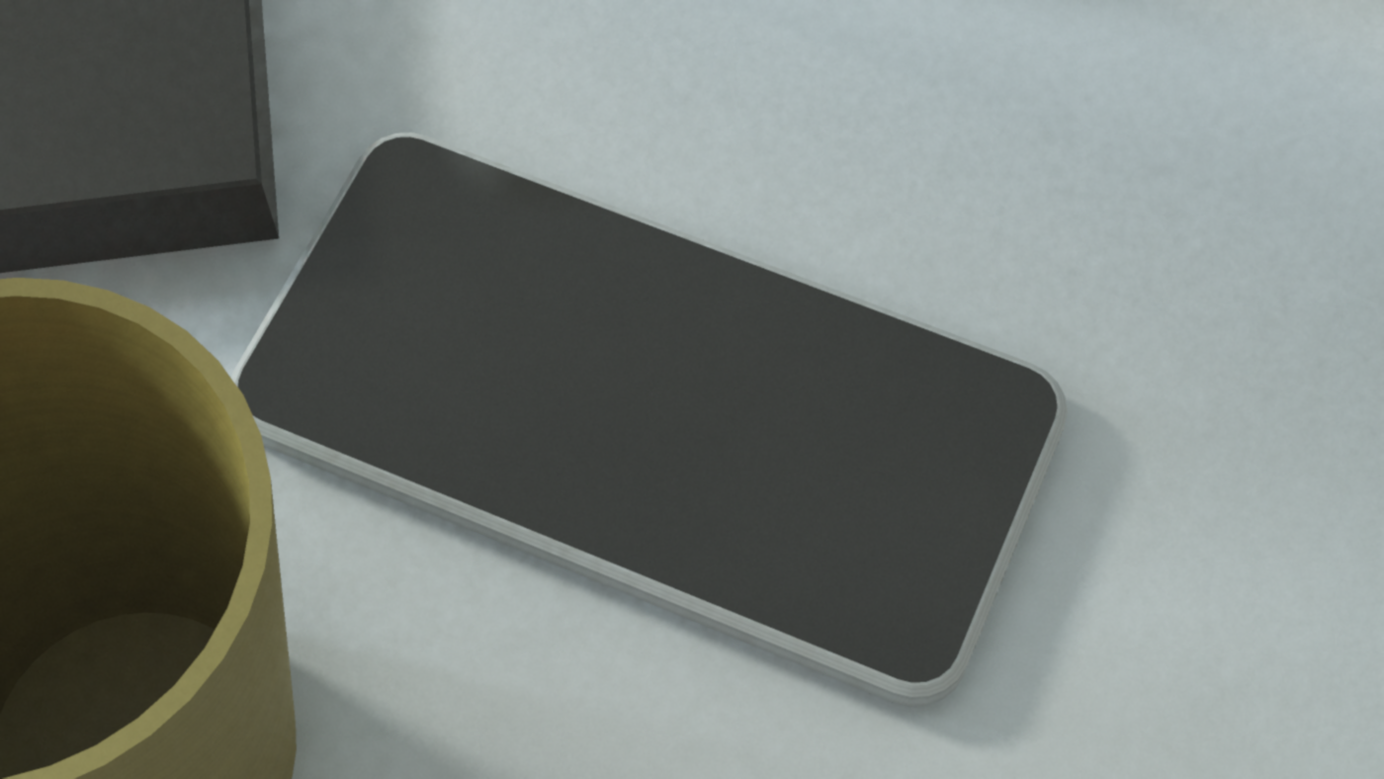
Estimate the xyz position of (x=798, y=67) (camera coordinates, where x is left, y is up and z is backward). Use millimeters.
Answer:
(-21, 64, -474)

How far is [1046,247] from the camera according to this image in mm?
455

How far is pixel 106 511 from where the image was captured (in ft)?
1.276

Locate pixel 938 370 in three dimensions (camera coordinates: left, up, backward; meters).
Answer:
(-0.045, 0.004, -0.434)

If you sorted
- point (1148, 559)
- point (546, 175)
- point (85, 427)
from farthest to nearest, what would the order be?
point (546, 175) → point (1148, 559) → point (85, 427)

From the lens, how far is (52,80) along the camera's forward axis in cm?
44.7

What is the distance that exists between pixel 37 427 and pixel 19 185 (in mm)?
85

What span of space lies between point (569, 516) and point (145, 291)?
0.097m

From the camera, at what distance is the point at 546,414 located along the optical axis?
1.411 feet

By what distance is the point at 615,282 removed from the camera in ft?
1.452

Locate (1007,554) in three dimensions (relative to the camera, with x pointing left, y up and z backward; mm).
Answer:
(-56, -29, -419)

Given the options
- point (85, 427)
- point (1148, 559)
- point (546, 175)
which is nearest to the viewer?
point (85, 427)

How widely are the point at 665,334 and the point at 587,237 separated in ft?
0.083

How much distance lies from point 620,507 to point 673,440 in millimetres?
16

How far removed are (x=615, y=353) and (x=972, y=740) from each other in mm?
95

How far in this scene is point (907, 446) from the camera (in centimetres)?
42.7

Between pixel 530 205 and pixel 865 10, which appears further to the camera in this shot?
pixel 865 10

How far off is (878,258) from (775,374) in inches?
1.43

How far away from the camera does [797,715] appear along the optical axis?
0.413 m

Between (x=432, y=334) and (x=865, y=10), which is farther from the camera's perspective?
(x=865, y=10)

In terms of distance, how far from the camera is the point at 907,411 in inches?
16.93

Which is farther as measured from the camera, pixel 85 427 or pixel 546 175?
pixel 546 175

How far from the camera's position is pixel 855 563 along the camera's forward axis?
41.7cm
